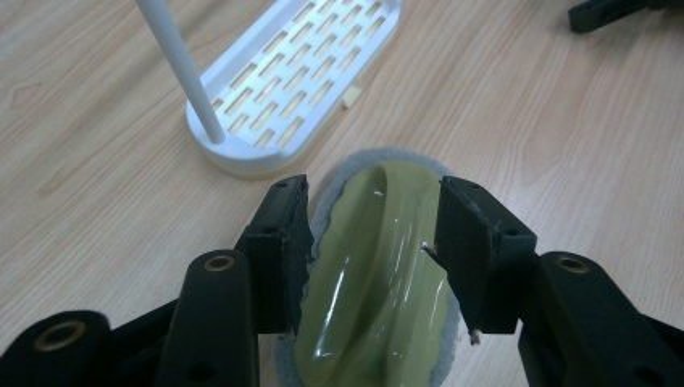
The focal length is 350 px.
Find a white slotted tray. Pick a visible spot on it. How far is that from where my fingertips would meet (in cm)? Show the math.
Where the fingertips would meet: pixel (371, 217), depth ≈ 11.4 cm
White slotted tray: pixel (278, 79), depth ≈ 21.2 cm
Forward = object depth - fingertip depth = 21.2 - 11.4 = 9.8 cm
Right of the fingertips ≈ -4.8 cm
Down from the fingertips ≈ -7.7 cm
Distance = sqrt(forward^2 + right^2 + down^2) = sqrt(9.8^2 + (-4.8)^2 + (-7.7)^2) = 13.4 cm
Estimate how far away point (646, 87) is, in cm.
24.2
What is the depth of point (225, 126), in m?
0.195
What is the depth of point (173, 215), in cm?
19.0
